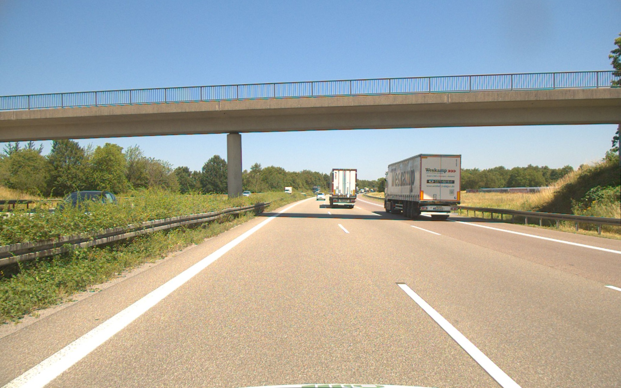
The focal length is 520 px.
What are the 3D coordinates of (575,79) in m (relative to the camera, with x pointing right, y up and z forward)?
(15.18, 6.22, 30.49)

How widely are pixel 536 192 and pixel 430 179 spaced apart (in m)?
13.7

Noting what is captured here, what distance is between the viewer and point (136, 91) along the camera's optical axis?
34.0 meters

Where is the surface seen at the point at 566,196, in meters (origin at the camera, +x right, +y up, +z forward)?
(17.59, -0.37, 36.61)

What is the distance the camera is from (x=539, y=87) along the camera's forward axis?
3064 centimetres

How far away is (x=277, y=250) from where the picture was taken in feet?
45.8

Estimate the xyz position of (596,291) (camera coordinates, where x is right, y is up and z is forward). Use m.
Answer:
(4.64, -1.59, 8.62)

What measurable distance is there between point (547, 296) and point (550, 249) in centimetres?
804

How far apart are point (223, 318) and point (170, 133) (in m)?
31.5

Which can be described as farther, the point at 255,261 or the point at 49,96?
the point at 49,96

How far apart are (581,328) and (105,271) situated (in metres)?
7.55

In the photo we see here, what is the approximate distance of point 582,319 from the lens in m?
6.63

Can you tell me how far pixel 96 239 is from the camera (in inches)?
428

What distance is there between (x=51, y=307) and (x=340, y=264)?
5.91 metres

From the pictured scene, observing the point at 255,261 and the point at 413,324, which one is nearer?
the point at 413,324

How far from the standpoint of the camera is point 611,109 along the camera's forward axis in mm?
32018

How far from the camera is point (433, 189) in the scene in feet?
104

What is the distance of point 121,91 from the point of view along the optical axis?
3411 centimetres

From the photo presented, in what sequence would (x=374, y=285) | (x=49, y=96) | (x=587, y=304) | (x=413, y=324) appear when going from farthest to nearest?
(x=49, y=96) > (x=374, y=285) > (x=587, y=304) > (x=413, y=324)

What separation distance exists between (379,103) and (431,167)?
4.87 metres

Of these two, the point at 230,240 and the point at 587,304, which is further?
the point at 230,240

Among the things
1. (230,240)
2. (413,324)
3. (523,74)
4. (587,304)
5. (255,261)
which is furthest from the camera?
(523,74)

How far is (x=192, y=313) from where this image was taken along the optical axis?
6.58 m
